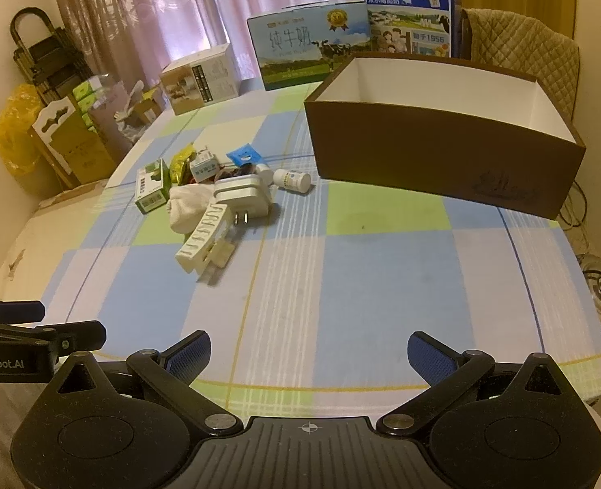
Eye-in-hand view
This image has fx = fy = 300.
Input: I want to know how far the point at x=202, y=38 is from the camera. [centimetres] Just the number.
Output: 137.2
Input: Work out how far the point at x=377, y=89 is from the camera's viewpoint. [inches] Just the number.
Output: 20.3
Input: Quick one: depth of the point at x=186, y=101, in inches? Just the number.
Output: 27.5
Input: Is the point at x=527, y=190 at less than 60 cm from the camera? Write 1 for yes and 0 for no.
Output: 1
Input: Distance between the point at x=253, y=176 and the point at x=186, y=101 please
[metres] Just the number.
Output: 0.518
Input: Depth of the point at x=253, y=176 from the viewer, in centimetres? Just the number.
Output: 35.3
